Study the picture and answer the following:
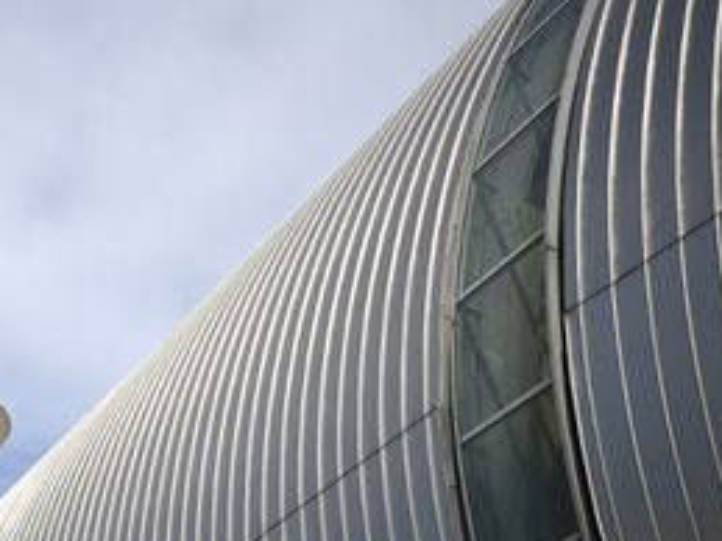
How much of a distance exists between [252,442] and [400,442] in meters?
3.08

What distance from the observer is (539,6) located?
1511cm

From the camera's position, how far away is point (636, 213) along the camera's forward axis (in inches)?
445

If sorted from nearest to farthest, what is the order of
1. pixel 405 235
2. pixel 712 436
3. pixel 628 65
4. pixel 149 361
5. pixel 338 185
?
pixel 712 436 → pixel 628 65 → pixel 405 235 → pixel 338 185 → pixel 149 361

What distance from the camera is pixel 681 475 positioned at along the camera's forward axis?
10544 millimetres

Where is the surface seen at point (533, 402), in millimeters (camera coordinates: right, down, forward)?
(1241, 959, 12056)

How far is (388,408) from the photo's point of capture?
14.0 m

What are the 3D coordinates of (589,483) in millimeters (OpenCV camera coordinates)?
(1535, 1441, 11280)

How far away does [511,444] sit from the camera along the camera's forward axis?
12282 millimetres

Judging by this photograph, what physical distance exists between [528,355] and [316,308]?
179 inches

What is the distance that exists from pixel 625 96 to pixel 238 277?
9.60 metres

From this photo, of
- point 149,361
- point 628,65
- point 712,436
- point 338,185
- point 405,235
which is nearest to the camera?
point 712,436

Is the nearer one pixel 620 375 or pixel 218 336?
pixel 620 375

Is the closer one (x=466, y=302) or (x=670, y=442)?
(x=670, y=442)

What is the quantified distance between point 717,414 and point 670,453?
1.51 ft

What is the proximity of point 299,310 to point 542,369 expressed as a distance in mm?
5272

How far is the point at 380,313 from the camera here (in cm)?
1490

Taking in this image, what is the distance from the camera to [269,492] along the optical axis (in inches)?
615

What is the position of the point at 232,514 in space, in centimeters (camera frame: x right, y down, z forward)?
(-126, 241, 1617)

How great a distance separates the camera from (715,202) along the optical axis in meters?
10.7

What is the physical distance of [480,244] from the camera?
13.7 metres

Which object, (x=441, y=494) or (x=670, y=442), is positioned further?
(x=441, y=494)

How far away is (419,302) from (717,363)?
13.9 feet
